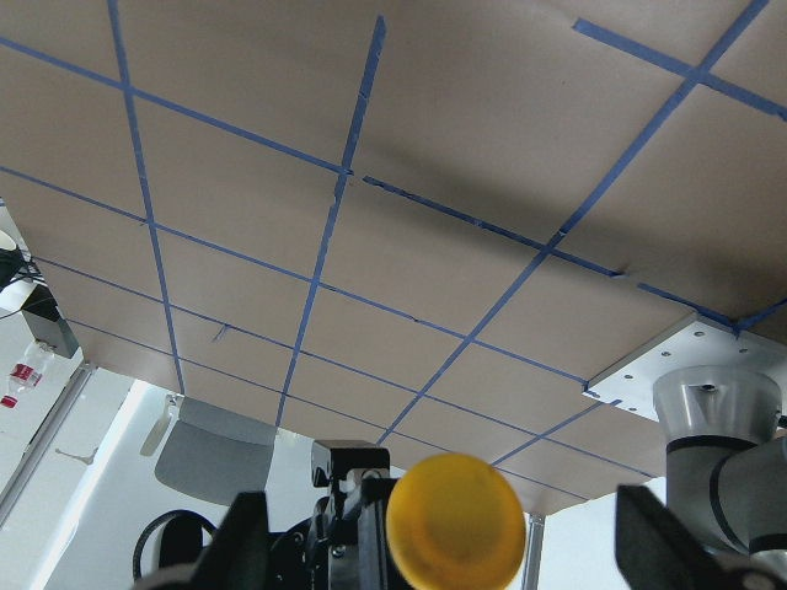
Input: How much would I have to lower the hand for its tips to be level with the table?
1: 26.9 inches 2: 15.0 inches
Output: 2
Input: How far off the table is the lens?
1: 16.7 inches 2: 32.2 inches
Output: 1
